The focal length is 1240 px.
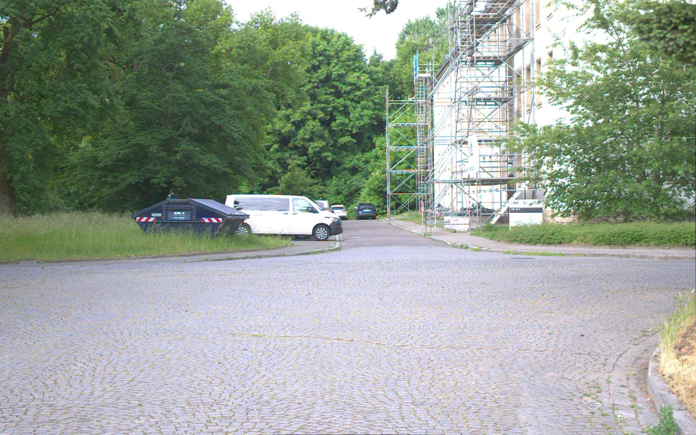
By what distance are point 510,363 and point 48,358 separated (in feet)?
14.9

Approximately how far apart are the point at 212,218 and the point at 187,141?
29374 mm

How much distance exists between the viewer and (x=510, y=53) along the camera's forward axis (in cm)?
6012

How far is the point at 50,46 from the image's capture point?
5187 cm

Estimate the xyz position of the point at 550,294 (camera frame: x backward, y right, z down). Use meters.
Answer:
(-19.86, 3.27, 1.30)

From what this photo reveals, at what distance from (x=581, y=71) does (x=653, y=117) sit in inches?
326

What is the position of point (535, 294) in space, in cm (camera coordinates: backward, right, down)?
(-1978, 302, 129)

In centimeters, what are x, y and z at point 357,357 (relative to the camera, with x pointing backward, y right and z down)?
(-1201, 12, 138)

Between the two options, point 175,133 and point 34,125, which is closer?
point 34,125

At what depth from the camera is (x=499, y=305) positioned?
17.7 metres

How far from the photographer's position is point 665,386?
9968 millimetres

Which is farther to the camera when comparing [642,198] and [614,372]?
[642,198]

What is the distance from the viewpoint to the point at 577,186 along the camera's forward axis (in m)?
42.6

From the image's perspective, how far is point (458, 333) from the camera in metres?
14.2

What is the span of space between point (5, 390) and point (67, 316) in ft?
21.2

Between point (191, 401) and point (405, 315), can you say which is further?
point (405, 315)

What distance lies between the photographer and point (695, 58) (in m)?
13.2

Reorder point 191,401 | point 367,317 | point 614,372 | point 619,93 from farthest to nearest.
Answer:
point 619,93 > point 367,317 > point 614,372 > point 191,401

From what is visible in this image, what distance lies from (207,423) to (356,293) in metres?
11.5

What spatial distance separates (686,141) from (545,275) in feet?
52.0

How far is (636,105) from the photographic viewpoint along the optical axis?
4230 cm

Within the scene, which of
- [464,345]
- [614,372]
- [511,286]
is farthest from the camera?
[511,286]

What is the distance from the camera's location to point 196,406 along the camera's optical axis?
942 cm
